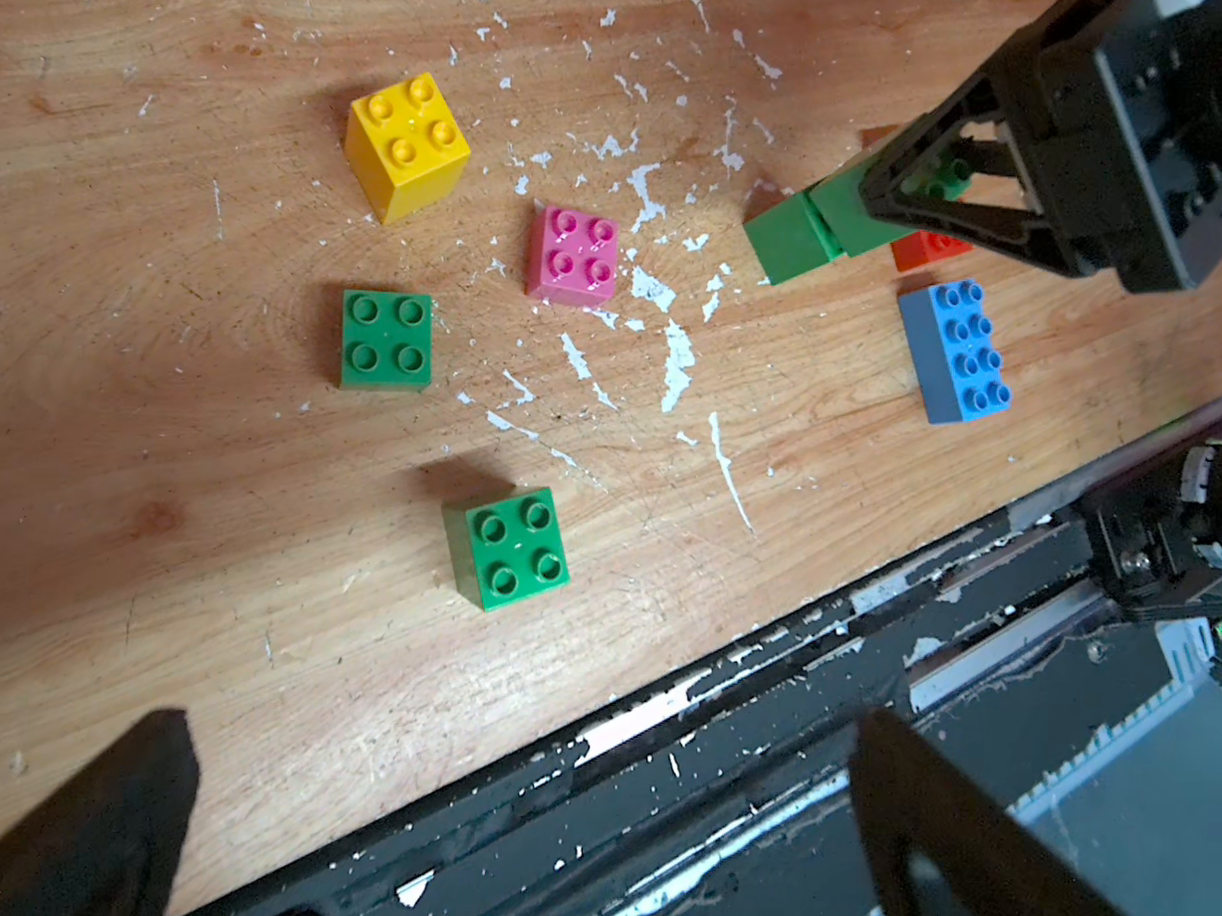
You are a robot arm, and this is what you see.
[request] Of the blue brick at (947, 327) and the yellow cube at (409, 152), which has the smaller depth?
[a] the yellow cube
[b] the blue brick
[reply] [a] the yellow cube
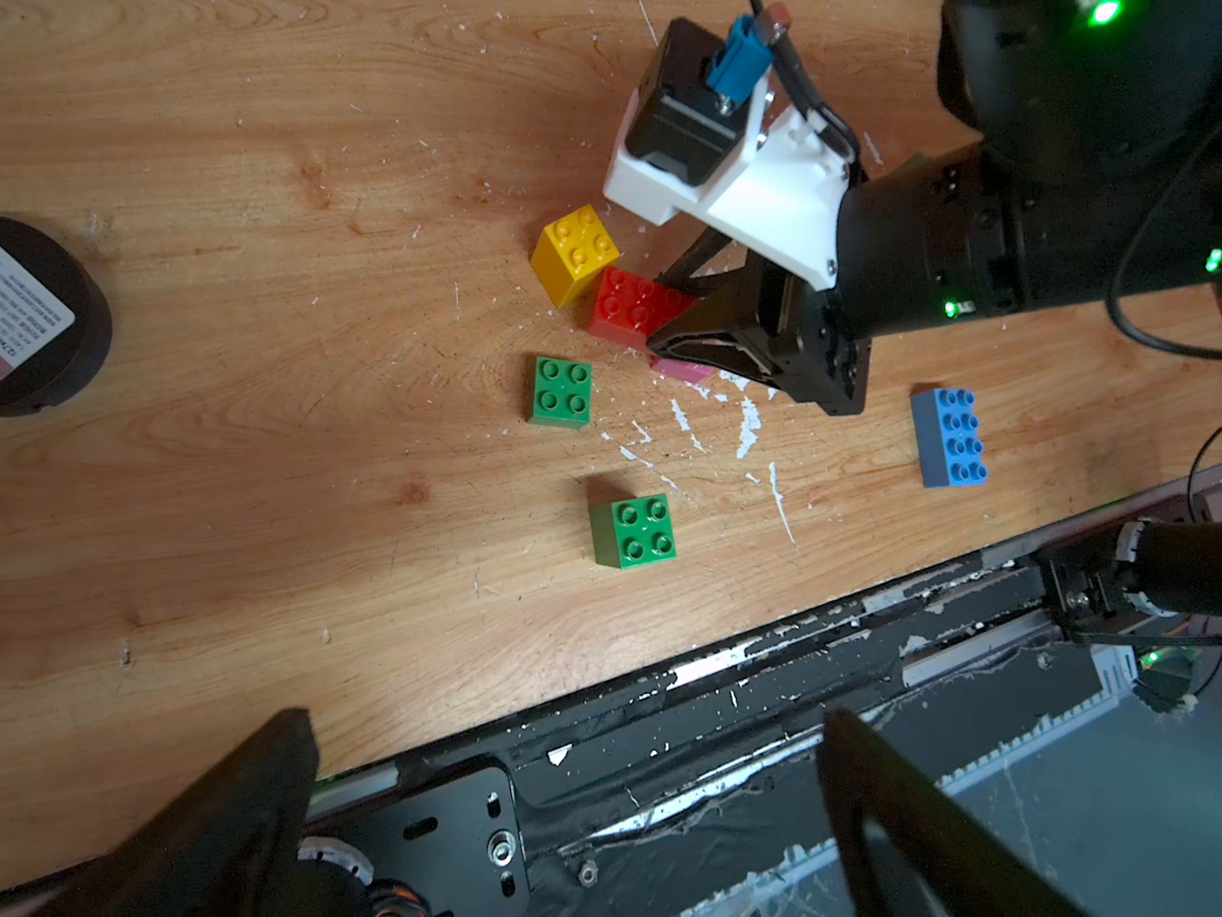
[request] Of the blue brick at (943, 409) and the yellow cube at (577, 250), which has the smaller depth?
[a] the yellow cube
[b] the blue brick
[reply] [a] the yellow cube
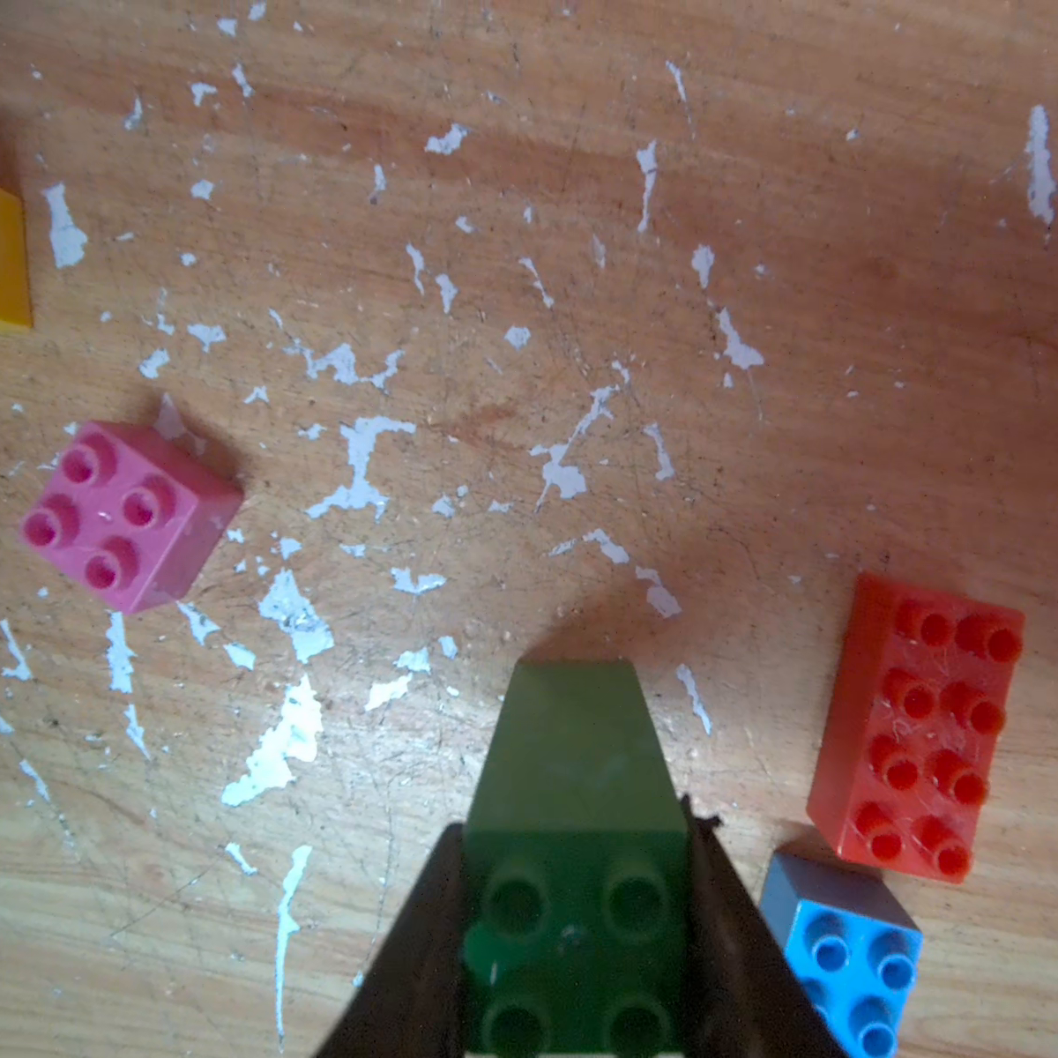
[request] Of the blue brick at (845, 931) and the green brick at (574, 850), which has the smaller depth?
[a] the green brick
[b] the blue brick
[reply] [a] the green brick
